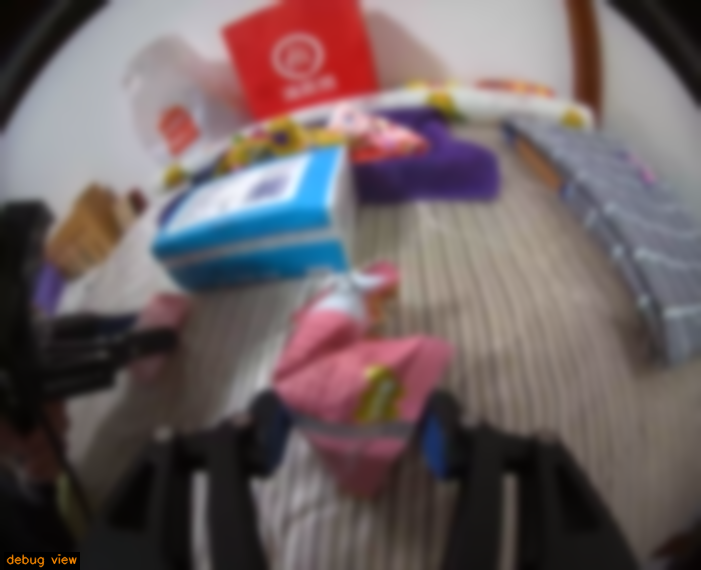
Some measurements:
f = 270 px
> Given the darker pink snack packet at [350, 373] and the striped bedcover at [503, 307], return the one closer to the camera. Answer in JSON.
{"estimate": "darker pink snack packet"}
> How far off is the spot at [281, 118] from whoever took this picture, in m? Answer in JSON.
{"estimate_m": 0.343}
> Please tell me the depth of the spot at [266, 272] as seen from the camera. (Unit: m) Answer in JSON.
{"estimate_m": 0.180}
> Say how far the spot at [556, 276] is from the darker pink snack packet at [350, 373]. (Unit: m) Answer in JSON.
{"estimate_m": 0.152}
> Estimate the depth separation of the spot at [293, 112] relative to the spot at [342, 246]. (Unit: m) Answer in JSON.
{"estimate_m": 0.182}
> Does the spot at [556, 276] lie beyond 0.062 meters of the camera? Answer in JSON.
{"estimate": true}
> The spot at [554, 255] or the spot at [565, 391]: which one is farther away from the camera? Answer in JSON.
{"estimate": "spot at [554, 255]"}
